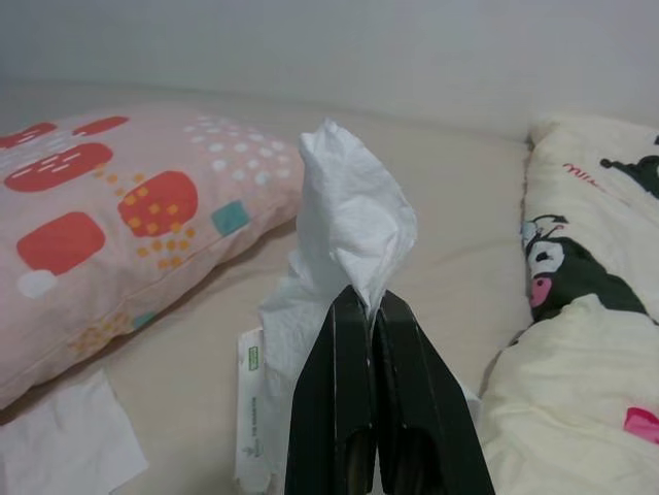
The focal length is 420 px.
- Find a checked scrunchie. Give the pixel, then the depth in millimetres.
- No checked scrunchie visible.
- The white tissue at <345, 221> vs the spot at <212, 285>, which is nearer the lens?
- The white tissue at <345, 221>.
